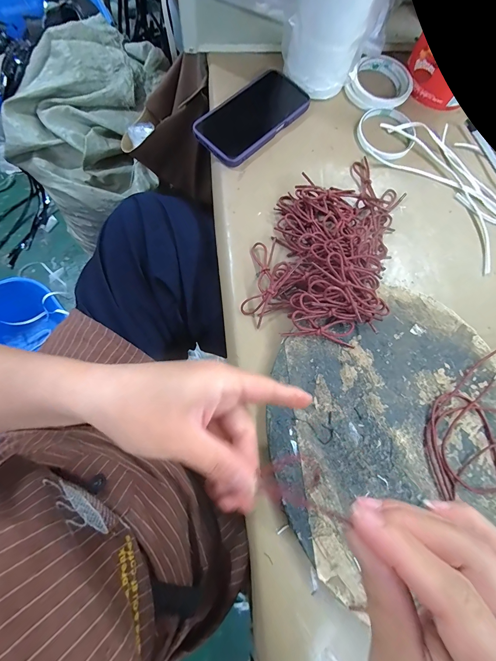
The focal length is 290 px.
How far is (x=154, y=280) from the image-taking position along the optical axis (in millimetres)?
370

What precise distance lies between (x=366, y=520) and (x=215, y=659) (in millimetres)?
1063

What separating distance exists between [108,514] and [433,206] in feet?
1.702

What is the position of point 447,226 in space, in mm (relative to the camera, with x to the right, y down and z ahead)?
(262, -136, 378)

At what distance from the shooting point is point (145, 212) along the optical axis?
368 mm

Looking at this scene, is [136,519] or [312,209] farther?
[312,209]

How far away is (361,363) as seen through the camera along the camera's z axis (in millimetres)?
319

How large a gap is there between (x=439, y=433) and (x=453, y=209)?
0.289m

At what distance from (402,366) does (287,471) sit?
0.170m

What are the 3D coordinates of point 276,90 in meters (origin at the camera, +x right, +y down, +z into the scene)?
(0.044, -0.367, 0.442)

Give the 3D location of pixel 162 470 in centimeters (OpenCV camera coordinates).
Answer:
(-10.2, 16.6, 34.2)

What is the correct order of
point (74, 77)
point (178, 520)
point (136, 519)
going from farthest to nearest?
point (74, 77) → point (178, 520) → point (136, 519)

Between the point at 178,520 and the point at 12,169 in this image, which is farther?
the point at 12,169

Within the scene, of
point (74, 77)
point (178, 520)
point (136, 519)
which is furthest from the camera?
point (74, 77)

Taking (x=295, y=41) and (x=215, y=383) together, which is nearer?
(x=215, y=383)

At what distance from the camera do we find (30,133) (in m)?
0.641

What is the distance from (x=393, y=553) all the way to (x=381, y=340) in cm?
24.5

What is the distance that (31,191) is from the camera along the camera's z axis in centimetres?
103.3

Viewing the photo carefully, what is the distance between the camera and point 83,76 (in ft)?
2.160

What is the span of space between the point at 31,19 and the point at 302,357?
5.066ft

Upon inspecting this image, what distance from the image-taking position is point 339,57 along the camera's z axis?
360 mm

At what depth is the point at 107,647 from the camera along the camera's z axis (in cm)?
18.3

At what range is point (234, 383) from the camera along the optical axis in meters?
0.178
